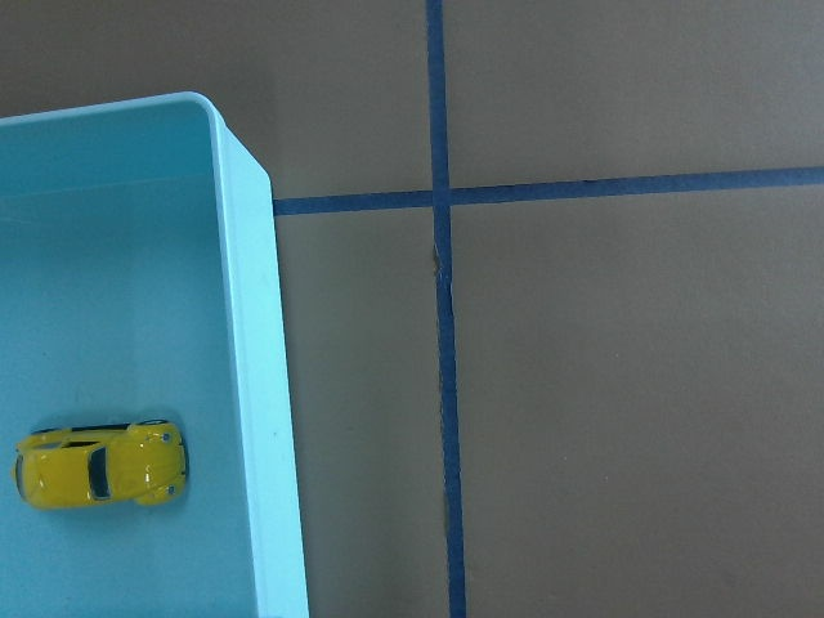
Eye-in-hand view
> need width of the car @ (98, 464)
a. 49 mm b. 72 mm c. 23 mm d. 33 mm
a. 49 mm
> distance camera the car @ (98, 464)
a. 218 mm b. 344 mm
b. 344 mm
